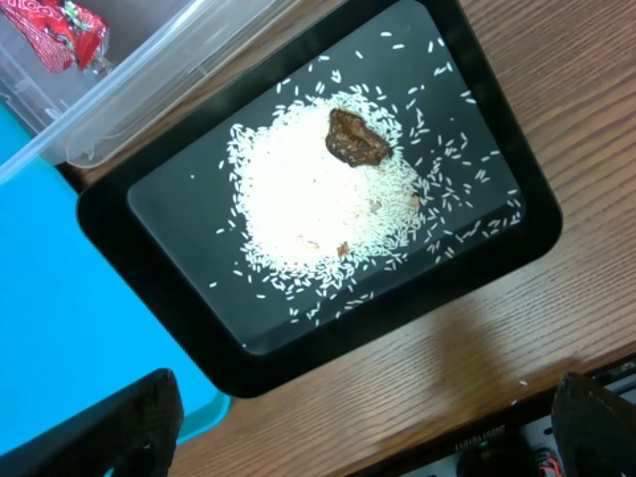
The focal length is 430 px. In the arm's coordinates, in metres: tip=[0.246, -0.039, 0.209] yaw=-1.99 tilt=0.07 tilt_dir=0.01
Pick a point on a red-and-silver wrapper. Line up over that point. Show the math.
Red-and-silver wrapper: at (66, 32)
Spot straight below the gripper: (376, 177)
Error right in the image ≈ -0.167 m
Error up in the image ≈ 0.088 m
Image right, in the arm's axes = (cos(yaw), sin(yaw)) = (cos(-1.99), sin(-1.99)) = (-0.407, -0.913)
Image up, in the arm's axes = (-sin(yaw), cos(yaw)) = (0.913, -0.407)
Move = error right × image right + error up × image up = -0.167 × (-0.407, -0.913) + 0.088 × (0.913, -0.407) = (0.148, 0.117) m
New position = tip + move = (0.246, -0.039) + (0.148, 0.117) = (0.394, 0.078) m
Length of the move = √(0.148² + 0.117²) = 0.189 m
Lined up before the move (within 0.02 m)? 0.189 ≥ 0.02, so no
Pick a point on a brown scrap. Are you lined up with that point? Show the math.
Brown scrap: at (355, 143)
Spot straight below the gripper: (376, 177)
Error right in the image ≈ -0.015 m
Error up in the image ≈ 0.023 m
Image right, in the arm's axes = (cos(yaw), sin(yaw)) = (cos(-1.99), sin(-1.99)) = (-0.407, -0.913)
Image up, in the arm's axes = (-sin(yaw), cos(yaw)) = (0.913, -0.407)
Move = error right × image right + error up × image up = -0.015 × (-0.407, -0.913) + 0.023 × (0.913, -0.407) = (0.027, 0.004) m
New position = tip + move = (0.246, -0.039) + (0.027, 0.004) = (0.273, -0.035) m
Length of the move = √(0.027² + 0.004²) = 0.027 m
Lined up (within 0.02 m)? 0.027 ≥ 0.02, so no
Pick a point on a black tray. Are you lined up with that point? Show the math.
Black tray: at (151, 212)
Spot straight below the gripper: (376, 177)
Error right in the image ≈ -0.166 m
Error up in the image ≈ -0.030 m
Image right, in the arm's axes = (cos(yaw), sin(yaw)) = (cos(-1.99), sin(-1.99)) = (-0.407, -0.913)
Image up, in the arm's axes = (-sin(yaw), cos(yaw)) = (0.913, -0.407)
Move = error right × image right + error up × image up = -0.166 × (-0.407, -0.913) + (-0.030) × (0.913, -0.407) = (0.040, 0.164) m
New position = tip + move = (0.246, -0.039) + (0.040, 0.164) = (0.286, 0.125) m
Length of the move = √(0.040² + 0.164²) = 0.169 m
Lined up (within 0.02 m)? 0.169 ≥ 0.02, so no
